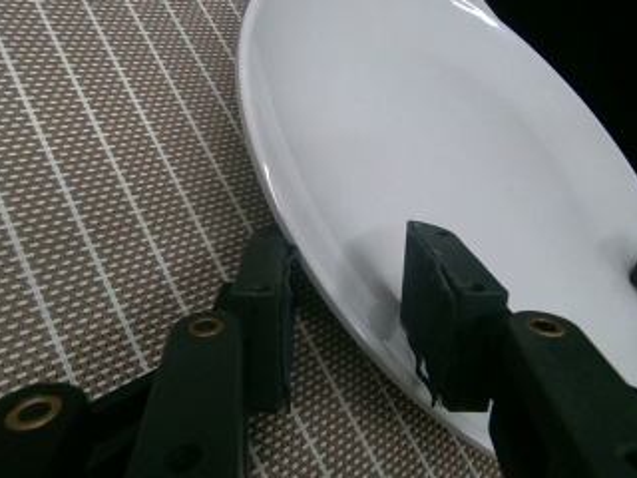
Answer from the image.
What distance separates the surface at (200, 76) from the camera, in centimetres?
Roughly 13.4 cm from the viewpoint.

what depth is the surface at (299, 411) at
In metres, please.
Close to 0.103 m.

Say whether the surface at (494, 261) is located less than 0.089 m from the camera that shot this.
nope

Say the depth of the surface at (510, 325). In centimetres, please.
The surface at (510, 325) sits about 6.8 cm away.

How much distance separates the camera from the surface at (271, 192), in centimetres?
Somewhere near 9.1 cm.

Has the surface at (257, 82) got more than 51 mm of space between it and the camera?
yep

